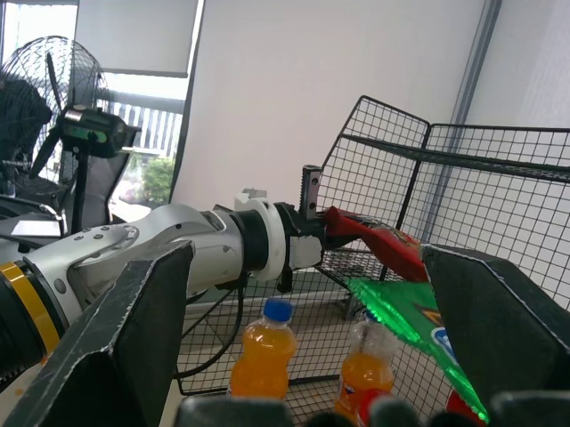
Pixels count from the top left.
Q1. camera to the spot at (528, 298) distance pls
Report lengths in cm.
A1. 6.6 centimetres

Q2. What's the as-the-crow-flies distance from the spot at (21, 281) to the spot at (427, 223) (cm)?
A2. 82.5 centimetres

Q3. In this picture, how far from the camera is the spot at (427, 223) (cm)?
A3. 85.0 centimetres

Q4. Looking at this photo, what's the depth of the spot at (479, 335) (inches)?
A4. 3.0 inches

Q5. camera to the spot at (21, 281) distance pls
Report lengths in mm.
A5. 194 millimetres

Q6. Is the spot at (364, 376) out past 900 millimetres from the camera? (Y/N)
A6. N

